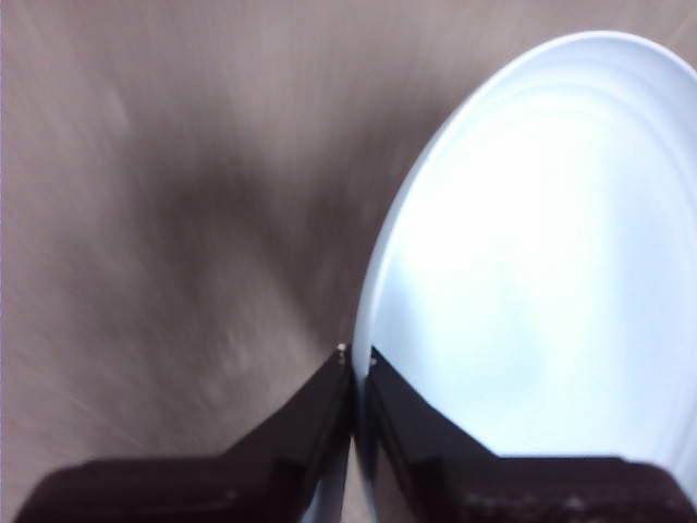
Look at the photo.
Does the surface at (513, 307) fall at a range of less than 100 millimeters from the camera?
no

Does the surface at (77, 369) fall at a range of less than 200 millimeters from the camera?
no

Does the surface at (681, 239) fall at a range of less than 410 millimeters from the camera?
yes

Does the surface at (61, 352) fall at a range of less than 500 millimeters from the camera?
yes

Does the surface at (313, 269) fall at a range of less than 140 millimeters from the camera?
no

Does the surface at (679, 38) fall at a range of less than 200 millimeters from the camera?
no

